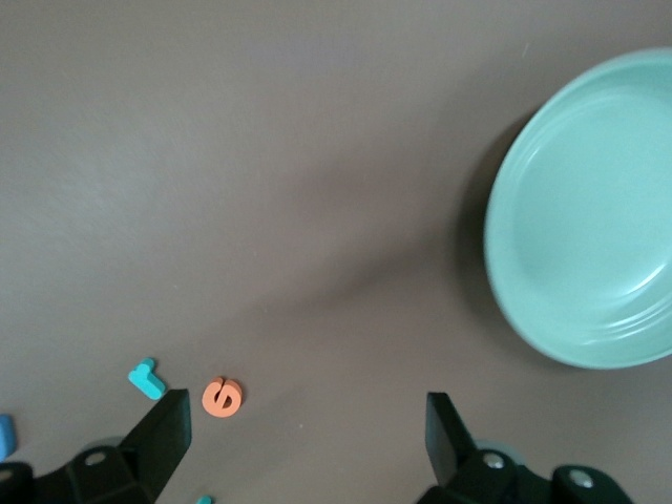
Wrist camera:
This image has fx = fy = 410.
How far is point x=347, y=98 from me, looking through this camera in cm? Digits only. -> 24.7
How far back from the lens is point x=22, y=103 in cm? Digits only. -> 23.1
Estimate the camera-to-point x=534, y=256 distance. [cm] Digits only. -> 27.4
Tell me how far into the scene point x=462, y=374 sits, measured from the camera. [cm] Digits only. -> 29.4
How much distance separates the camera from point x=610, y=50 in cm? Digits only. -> 25.5
